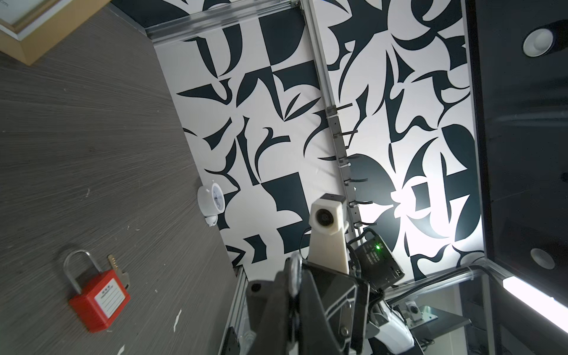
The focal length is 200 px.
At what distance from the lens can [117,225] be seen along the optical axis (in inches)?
11.33

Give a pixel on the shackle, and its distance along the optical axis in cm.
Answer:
(296,270), 8.1 cm

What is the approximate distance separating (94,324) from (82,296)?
0.114 feet

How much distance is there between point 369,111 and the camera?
65.7 cm

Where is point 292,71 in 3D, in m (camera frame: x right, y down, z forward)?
(0.004, -0.288, 0.623)

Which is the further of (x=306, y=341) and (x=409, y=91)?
(x=409, y=91)

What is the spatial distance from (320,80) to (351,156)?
0.252 meters

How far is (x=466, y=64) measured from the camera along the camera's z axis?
649mm

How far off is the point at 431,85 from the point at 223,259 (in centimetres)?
84.3

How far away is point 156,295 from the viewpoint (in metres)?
0.322

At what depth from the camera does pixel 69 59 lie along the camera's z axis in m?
0.280

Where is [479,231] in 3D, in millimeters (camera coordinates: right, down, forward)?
(726, 223, 763)

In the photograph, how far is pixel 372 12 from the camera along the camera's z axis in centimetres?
60.6

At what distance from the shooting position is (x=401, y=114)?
2.181 ft

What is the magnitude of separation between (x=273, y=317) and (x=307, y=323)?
1.3 centimetres

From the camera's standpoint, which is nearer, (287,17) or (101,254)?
(101,254)

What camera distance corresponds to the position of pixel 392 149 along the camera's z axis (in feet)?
2.245

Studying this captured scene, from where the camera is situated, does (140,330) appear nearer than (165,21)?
Yes
